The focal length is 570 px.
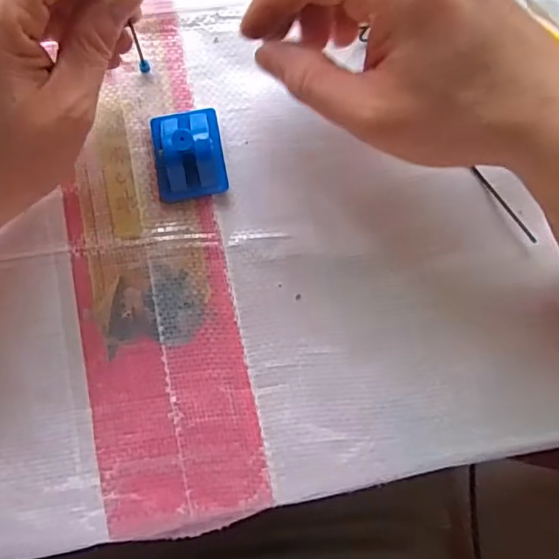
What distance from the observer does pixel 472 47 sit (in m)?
0.195

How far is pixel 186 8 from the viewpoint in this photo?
0.938 ft

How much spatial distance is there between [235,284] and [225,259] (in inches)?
0.50

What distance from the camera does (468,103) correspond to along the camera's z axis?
205 mm

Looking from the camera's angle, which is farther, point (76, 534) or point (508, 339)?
point (508, 339)

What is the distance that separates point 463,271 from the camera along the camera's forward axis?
299 millimetres

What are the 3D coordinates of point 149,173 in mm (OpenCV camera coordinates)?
(-66, -54, 276)

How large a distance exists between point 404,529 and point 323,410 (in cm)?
25.8

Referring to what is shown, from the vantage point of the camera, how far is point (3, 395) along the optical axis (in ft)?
0.838

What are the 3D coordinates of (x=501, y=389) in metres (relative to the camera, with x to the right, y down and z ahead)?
(0.100, 0.047, 0.297)

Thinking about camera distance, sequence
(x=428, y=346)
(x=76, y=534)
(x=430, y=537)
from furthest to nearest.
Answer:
(x=430, y=537) → (x=428, y=346) → (x=76, y=534)

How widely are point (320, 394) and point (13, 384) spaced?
0.141 metres

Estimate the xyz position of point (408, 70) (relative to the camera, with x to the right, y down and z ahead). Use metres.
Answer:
(0.045, -0.075, 0.201)

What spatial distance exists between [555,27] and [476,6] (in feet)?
0.495

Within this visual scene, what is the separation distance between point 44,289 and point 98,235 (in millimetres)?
36

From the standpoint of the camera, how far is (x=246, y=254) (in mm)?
280

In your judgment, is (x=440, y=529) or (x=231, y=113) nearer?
(x=231, y=113)

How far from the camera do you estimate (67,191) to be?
10.60 inches

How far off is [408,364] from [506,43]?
0.498 ft

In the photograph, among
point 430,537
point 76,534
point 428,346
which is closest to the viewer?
point 76,534

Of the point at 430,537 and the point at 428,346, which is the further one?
the point at 430,537

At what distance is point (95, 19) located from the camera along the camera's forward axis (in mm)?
197

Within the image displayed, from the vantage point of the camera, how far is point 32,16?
17.2 centimetres
